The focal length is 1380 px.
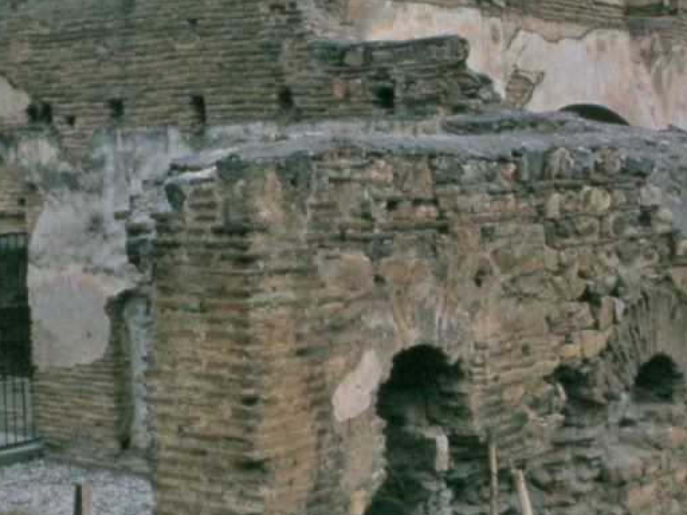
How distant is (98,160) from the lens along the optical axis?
1201 centimetres

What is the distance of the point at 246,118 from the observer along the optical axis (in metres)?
11.0

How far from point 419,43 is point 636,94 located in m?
5.67

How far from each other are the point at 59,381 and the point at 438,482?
20.2 feet

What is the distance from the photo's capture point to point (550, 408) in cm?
750

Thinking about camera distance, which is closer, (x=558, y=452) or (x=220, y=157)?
(x=220, y=157)

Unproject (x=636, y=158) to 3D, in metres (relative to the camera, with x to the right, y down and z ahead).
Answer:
(1.74, -0.58, 8.04)

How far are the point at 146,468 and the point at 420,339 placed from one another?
572 cm

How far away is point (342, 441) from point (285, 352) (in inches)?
24.1

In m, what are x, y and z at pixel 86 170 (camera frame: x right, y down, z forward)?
(-2.21, -0.75, 12.11)

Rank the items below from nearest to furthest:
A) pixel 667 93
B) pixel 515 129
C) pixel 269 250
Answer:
1. pixel 269 250
2. pixel 515 129
3. pixel 667 93

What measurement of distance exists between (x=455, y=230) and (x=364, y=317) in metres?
0.75

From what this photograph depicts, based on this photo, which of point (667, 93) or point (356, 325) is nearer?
point (356, 325)

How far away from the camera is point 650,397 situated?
833 centimetres

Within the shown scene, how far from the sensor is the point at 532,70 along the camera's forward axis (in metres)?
13.4

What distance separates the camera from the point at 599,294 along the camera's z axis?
766 cm

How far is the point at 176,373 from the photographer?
609 centimetres

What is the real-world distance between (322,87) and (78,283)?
3041 millimetres

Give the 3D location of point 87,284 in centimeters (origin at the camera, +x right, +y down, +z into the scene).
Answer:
(-220, 23, 1211)

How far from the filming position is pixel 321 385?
6.14 meters

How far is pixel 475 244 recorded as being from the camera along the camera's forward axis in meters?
6.88

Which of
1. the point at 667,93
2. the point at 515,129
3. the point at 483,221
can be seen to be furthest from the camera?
the point at 667,93
